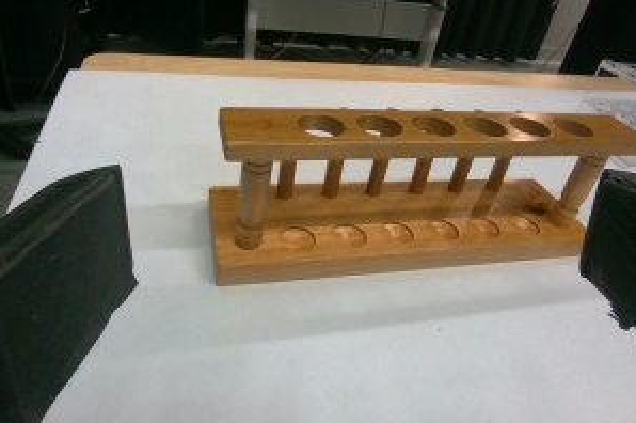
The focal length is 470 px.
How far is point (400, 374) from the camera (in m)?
0.212
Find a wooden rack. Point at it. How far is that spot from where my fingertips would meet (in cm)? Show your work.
Where the fingertips would meet: pixel (351, 198), depth ≈ 11.4 cm
Wooden rack: pixel (297, 231), depth ≈ 26.0 cm
Forward = object depth - fingertip depth = 26.0 - 11.4 = 14.6 cm
Right of the fingertips ≈ -1.7 cm
Down from the fingertips ≈ 2.8 cm
Straight-line distance = √(forward² + right² + down²) = √(14.6² + (-1.7)² + 2.8²) = 15.0 cm
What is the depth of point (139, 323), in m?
0.214
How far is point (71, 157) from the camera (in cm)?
31.1
